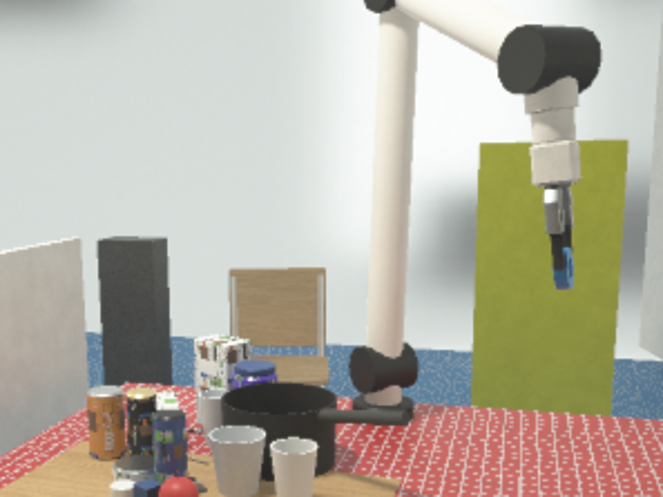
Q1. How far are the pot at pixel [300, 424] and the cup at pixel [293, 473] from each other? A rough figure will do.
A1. About 14 cm.

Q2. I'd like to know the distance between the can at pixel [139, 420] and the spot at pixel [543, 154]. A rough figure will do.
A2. Best guess: 76 cm.

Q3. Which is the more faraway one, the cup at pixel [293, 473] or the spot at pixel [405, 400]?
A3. The spot at pixel [405, 400] is deeper.

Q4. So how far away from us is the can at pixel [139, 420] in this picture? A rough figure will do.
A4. The camera is 139 cm from the can at pixel [139, 420].

